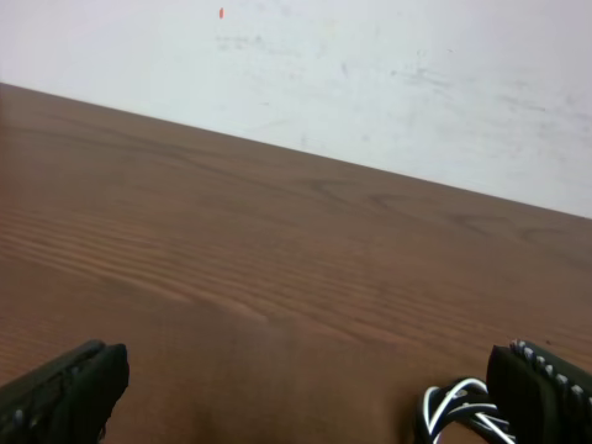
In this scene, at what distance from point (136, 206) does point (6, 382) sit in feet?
0.685

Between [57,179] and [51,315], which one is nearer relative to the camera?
[51,315]

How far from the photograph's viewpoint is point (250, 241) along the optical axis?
15.98 inches

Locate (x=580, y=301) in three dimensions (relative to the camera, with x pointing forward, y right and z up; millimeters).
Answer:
(414, 305, -85)

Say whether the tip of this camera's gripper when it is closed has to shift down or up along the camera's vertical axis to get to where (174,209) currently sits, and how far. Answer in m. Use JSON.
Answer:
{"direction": "up", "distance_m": 0.048}

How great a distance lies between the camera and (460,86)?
20.57 inches

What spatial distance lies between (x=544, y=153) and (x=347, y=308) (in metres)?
0.404

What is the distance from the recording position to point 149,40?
0.556m

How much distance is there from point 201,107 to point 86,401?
564mm

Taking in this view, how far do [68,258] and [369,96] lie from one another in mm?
411

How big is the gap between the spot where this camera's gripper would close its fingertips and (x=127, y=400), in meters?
0.202

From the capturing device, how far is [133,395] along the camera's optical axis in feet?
0.829

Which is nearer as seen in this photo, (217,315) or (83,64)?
(217,315)

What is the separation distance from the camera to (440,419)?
0.228m

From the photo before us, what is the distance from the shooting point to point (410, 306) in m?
0.363

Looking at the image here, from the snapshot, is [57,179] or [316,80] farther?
[316,80]

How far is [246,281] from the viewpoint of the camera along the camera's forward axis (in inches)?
13.94

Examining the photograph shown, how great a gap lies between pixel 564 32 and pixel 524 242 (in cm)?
26.2

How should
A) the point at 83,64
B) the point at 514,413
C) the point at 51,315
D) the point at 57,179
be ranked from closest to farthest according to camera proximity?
the point at 514,413
the point at 51,315
the point at 57,179
the point at 83,64

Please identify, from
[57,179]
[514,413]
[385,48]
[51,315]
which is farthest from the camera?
[385,48]

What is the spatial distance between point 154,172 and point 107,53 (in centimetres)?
22.1

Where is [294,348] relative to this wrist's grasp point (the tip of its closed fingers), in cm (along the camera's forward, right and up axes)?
(20.8, -0.4, -6.2)

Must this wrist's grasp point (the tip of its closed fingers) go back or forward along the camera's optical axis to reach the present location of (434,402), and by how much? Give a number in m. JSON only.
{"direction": "forward", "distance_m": 0.142}

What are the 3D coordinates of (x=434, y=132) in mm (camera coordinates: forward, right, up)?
(557, 196, 126)

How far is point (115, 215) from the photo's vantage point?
1.323ft

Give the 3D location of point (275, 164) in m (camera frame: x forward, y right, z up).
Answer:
(0.558, -0.027, 0.079)

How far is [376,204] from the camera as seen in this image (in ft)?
1.694
